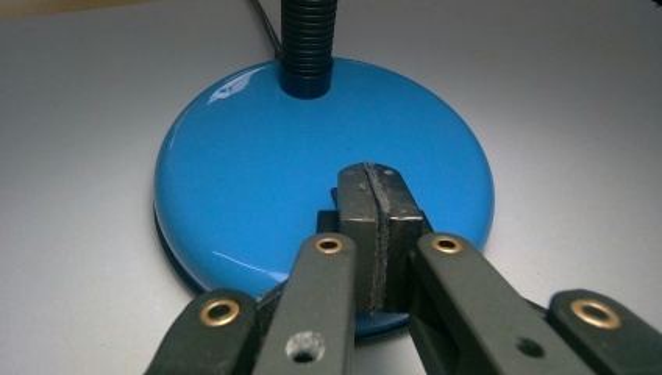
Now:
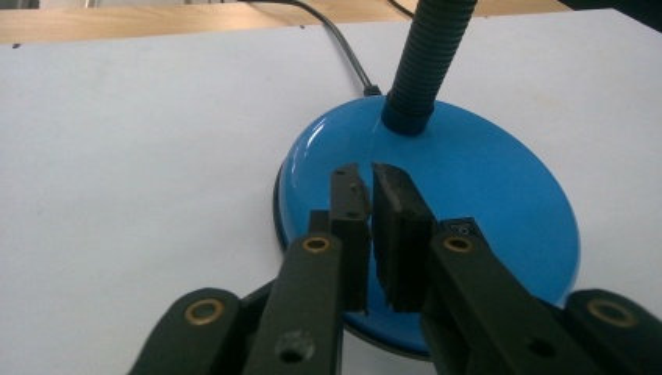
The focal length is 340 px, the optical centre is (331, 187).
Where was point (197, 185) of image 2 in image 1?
[76, 178]
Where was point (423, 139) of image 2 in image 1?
[326, 102]
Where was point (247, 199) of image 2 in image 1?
[134, 187]
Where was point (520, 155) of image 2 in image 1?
[433, 108]
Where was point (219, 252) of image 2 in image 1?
[96, 250]
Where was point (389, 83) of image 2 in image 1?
hidden
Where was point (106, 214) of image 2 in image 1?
out of view
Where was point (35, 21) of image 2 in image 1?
out of view
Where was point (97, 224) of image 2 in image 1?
out of view
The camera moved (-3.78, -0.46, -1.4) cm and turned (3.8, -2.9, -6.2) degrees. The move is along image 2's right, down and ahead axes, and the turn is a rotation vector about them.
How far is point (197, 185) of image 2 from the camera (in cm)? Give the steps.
In image 1: (76, 178)
Lens distortion: small
Without the rotation = (76, 178) rotated by (-3.8, 2.9, 6.2) degrees = (104, 175)
Disparity in x = 104 - 197 = -93 px
Pixels from centre = 104 - 331 = -227 px
Depth = (focal length · move right - pixels from centre · move ahead) / disparity = (340 · (-3.78) - (-227) · (-1.4)) / (-93) = (-1285.2 - 317.8) / (-93) = -1603 / (-93) = 17.2 cm
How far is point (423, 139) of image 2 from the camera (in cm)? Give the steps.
In image 1: (326, 102)
Lens distortion: small
Without the rotation = (326, 102) rotated by (-3.8, 2.9, 6.2) degrees = (351, 126)
Disparity in x = 351 - 423 = -72 px
Pixels from centre = 351 - 331 = 20 px
Depth = (focal length · move right - pixels from centre · move ahead) / disparity = (340 · (-3.78) - 20 · (-1.4)) / (-72) = (-1285.2 - (-28)) / (-72) = -1257.2 / (-72) = 17.5 cm
